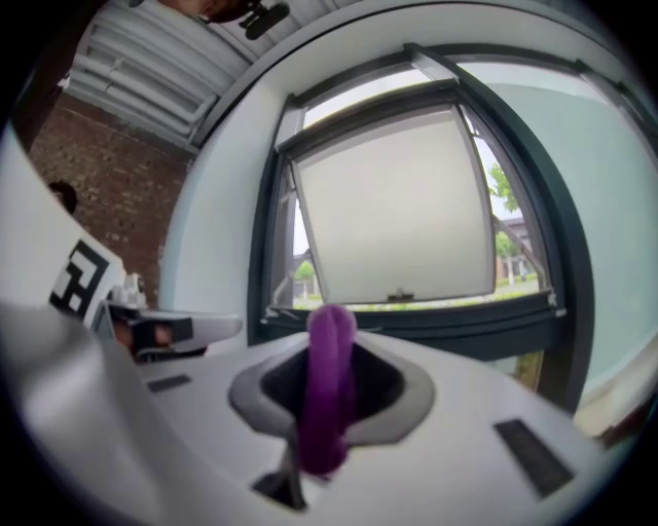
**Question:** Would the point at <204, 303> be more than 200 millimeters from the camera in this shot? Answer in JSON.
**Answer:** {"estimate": true}

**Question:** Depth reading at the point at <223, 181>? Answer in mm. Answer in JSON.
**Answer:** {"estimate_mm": 452}

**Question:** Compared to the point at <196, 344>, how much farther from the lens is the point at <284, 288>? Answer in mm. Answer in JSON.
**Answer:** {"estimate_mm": 481}

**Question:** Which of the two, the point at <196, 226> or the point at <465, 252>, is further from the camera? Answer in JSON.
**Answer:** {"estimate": "point at <465, 252>"}

